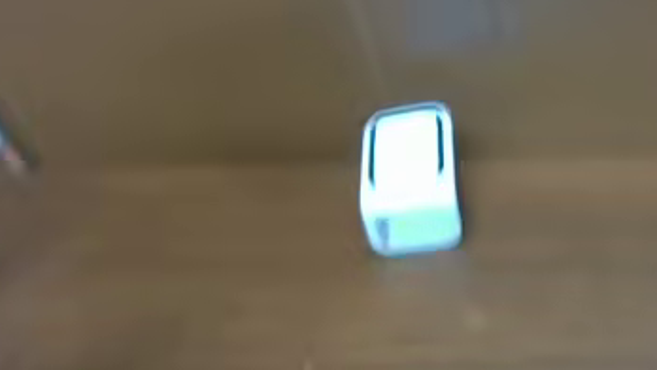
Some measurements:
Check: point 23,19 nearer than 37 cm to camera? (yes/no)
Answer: no
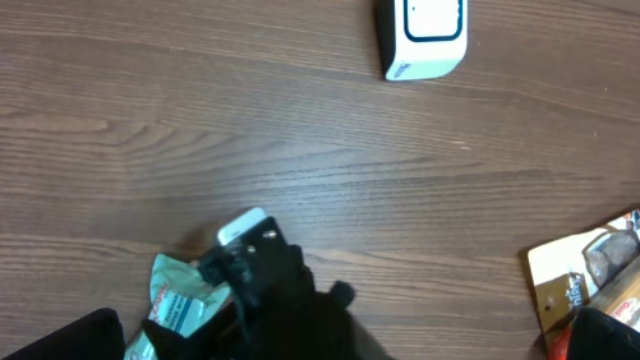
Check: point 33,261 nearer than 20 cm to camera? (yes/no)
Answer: no
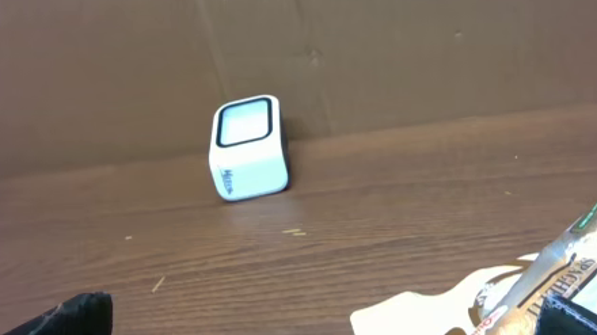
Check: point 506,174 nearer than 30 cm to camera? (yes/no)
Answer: no
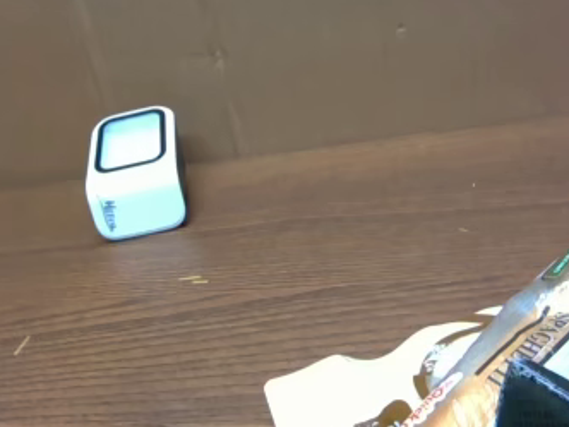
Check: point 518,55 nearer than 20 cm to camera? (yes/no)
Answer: no
